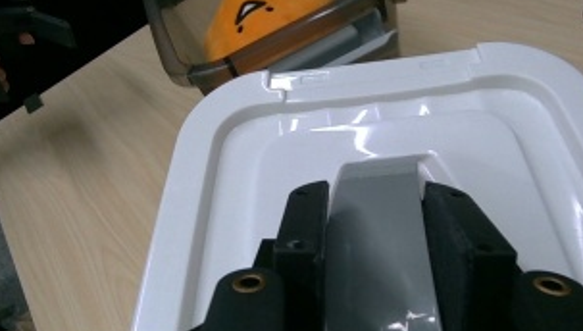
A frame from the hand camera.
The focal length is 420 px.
Give me the range from the camera to the lid seen at 389,147. [millimeters] Roughly is fine.
Answer:
153 mm
So how far away from us is the box seen at 276,12 in this picture (millimeters)? Roughly is fine.
Answer:
314 mm
Say how far pixel 514,312 is from pixel 124,266. [millimeters] Roughly is fine.
Answer:
335 mm
Work out how much farther pixel 68,27 lies from the camera than pixel 258,143 does. [millimeters] Roughly is fine.
Answer:
264 mm
So how far away from us is pixel 172,102 in this picture (millimeters)? Roughly is fine.
Answer:
489 mm
Guess how far pixel 124,266 is from the lens. [millimeters] Roughly is fine.
Answer:
345 mm
What is the distance between the camera and pixel 451,118 (millimeters)? Roughly is fine.
Answer:
160 mm
